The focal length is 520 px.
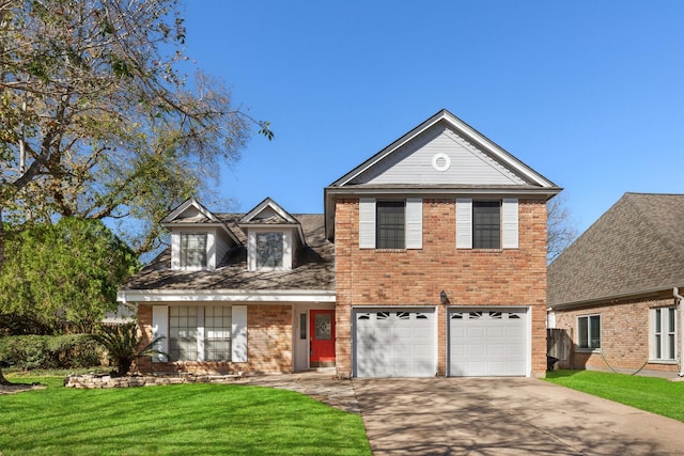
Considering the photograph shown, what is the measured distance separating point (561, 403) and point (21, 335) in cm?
1887

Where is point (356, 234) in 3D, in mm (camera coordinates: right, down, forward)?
(458, 203, 16578)

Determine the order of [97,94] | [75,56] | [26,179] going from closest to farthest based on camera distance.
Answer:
[75,56]
[97,94]
[26,179]

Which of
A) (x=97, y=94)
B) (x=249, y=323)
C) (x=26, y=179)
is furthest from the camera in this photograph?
(x=249, y=323)

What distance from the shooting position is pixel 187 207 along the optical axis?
18.5 metres

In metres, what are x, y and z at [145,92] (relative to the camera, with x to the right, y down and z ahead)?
(-3.58, -2.48, 9.54)

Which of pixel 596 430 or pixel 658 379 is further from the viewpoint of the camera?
pixel 658 379

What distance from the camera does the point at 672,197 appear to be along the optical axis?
23.1m

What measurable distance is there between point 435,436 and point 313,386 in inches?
247

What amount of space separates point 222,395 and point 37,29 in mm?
8737

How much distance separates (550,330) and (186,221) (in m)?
15.7

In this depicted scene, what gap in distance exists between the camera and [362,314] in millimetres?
16484

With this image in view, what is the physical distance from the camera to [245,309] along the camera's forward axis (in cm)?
1755

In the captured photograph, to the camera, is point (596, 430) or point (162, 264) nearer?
point (596, 430)

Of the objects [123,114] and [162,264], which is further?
[162,264]

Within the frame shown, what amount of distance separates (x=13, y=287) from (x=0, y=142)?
942 centimetres

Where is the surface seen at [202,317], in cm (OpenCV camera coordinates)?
(-473, 304, 1772)

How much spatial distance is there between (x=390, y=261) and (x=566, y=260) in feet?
46.7

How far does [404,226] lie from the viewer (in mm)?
16703

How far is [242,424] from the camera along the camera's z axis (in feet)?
30.1

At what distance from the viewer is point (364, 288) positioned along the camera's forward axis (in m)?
16.4

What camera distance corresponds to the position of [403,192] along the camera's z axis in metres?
16.6

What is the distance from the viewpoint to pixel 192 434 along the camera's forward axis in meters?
8.45
